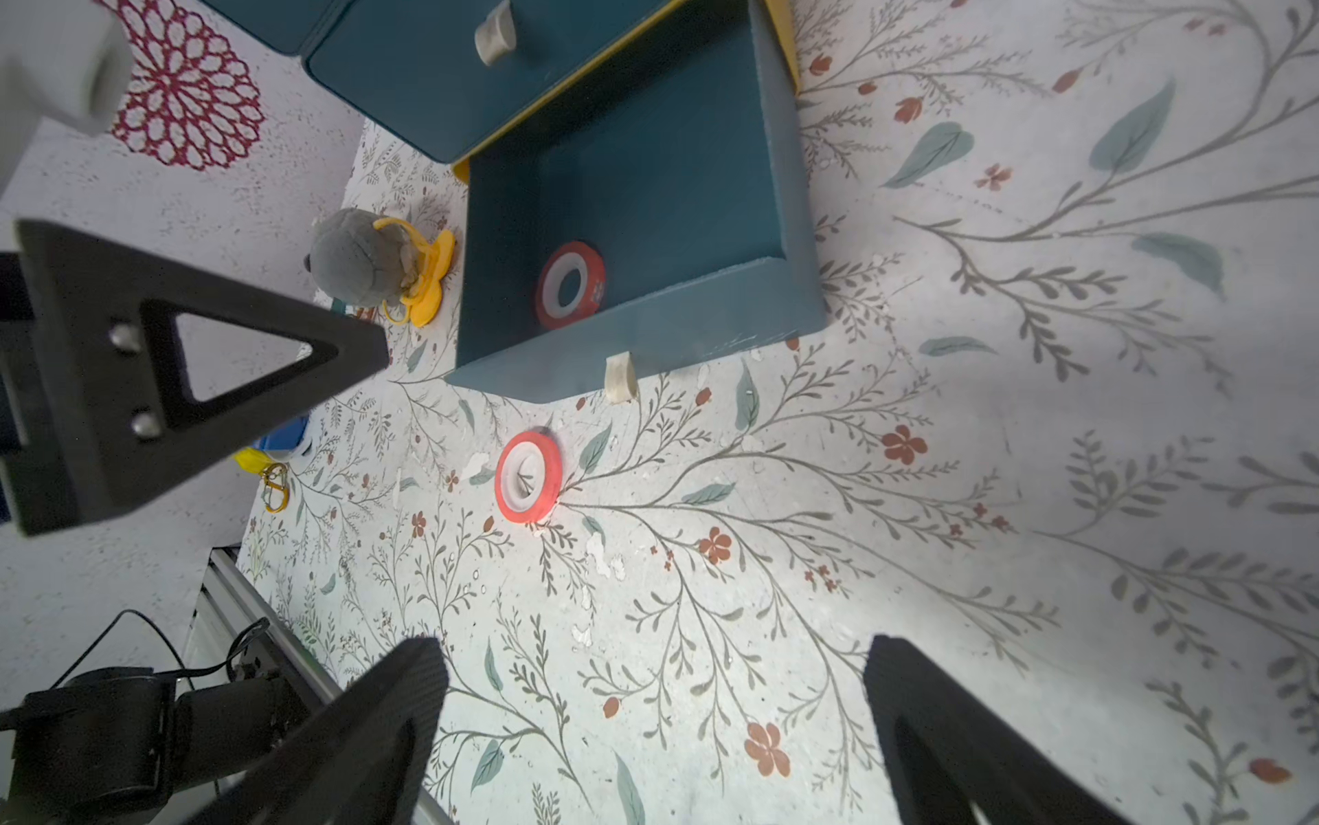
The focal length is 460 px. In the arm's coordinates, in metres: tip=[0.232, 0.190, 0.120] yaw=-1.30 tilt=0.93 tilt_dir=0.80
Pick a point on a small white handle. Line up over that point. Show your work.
Small white handle: at (497, 36)
Going straight down, the gripper lands at: (816, 615)
Offset right in the picture ≈ -0.067 m
Offset up in the picture ≈ 0.200 m
Picture right, in the arm's axes = (cos(yaw), sin(yaw)) = (cos(-1.30), sin(-1.30)) = (0.267, -0.964)
Picture up, in the arm's axes = (-sin(yaw), cos(yaw)) = (0.964, 0.267)
Move = offset right × picture right + offset up × picture up = -0.067 × (0.267, -0.964) + 0.200 × (0.964, 0.267) = (0.175, 0.118) m
New position = tip + move = (0.232, 0.190) + (0.175, 0.118) = (0.407, 0.308) m
Distance to move = √(0.175² + 0.118²) = 0.211 m
Lined up before moving (within 0.02 m)? 0.211 ≥ 0.02, so no
